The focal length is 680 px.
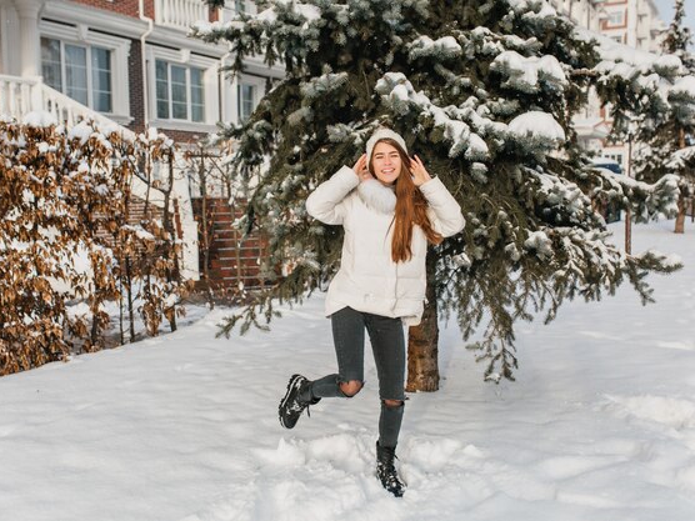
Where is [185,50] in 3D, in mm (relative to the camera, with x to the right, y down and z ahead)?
(-4785, -6207, 19960)

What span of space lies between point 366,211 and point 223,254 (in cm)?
955

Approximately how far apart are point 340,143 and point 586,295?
6.45 feet

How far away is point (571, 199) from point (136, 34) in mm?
16628

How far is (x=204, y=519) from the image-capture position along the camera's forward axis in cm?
319

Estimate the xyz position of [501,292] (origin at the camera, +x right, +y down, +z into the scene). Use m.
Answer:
(1.07, 0.22, 4.67)

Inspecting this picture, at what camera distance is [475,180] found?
441 centimetres

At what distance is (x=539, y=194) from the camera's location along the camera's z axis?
4.53 metres

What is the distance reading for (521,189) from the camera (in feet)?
14.8

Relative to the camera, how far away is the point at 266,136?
5.13 m

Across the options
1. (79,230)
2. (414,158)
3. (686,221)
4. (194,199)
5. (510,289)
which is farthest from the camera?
(686,221)

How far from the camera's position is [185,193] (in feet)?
40.6

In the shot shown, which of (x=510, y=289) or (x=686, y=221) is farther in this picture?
(x=686, y=221)

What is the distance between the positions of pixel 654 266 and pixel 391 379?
1944 millimetres

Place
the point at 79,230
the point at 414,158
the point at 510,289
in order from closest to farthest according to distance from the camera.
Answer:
the point at 414,158
the point at 510,289
the point at 79,230

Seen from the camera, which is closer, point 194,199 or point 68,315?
point 68,315

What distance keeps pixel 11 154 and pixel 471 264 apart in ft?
13.6

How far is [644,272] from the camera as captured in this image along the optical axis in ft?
14.3

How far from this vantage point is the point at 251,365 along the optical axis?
247 inches

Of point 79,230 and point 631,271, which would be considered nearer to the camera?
point 631,271

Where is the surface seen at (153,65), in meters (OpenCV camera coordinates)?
(-5.47, -5.48, 18.99)

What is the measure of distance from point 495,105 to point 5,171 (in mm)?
4196

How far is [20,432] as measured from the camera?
13.6 ft
